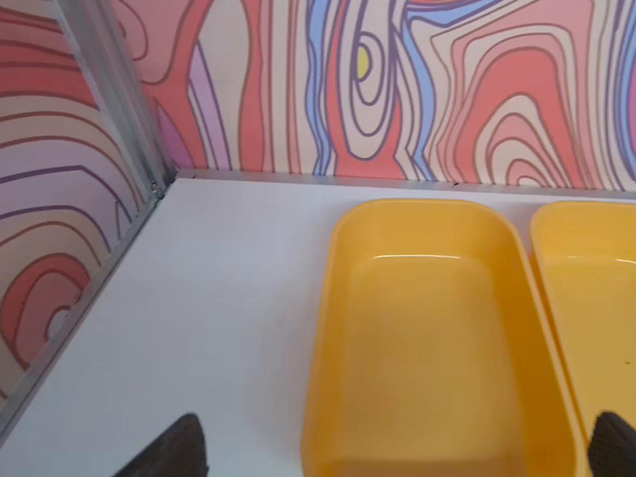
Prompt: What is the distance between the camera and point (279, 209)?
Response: Around 47.7 centimetres.

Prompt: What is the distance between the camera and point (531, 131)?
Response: Around 43.6 centimetres.

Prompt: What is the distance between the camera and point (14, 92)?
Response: Around 39.9 centimetres.

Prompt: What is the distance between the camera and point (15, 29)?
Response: Around 39.2 centimetres.

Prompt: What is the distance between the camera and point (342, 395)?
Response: Around 31.5 centimetres.

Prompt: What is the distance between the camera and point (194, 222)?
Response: Around 47.7 centimetres.

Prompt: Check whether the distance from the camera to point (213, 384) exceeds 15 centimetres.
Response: Yes.

